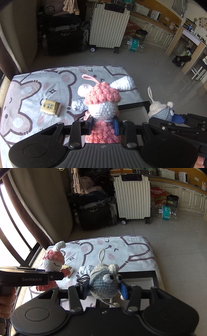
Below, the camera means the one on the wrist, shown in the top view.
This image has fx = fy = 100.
**Work out how far the white suitcase at pixel (108,26) is from the camera's viewpoint.**
745 mm

**Work out how far the cartoon-bear cloth at pixel (32,90) is from the camera's viewpoint.**
374 mm

**Work out how far the surface at (52,117) is from the camera's viewpoint.**
325 mm

**Work out how far the surface at (170,129) is from the camera's viewpoint.**
108 mm

**Work out how far the surface at (165,88) is from the camera's viewpoint.**
852 mm

**Work out how far the yellow packet at pixel (51,107) is from the camera's viewpoint.**
321 mm

**Of the two, the surface at (51,62) and the surface at (61,162), which is closest to the camera?**
The surface at (61,162)

